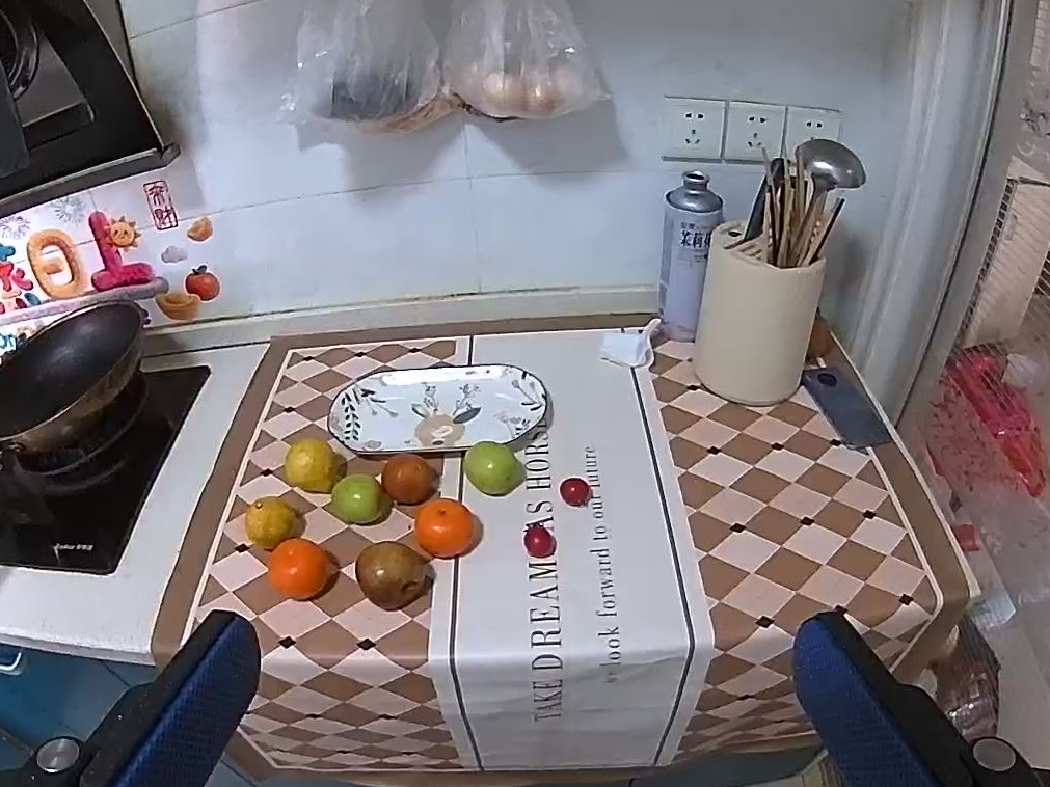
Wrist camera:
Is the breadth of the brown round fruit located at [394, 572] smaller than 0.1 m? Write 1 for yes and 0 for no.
1
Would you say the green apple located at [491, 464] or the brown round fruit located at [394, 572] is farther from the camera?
The green apple.
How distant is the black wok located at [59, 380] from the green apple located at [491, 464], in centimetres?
69.7 cm.
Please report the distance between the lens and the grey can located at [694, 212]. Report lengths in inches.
30.3 in.
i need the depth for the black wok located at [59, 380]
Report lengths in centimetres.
79.3 cm.
